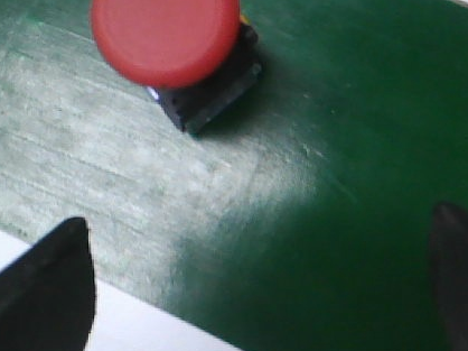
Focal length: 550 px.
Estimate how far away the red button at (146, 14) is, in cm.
13.8
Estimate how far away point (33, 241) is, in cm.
20.2
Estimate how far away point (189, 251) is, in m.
0.20
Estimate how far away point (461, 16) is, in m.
0.21
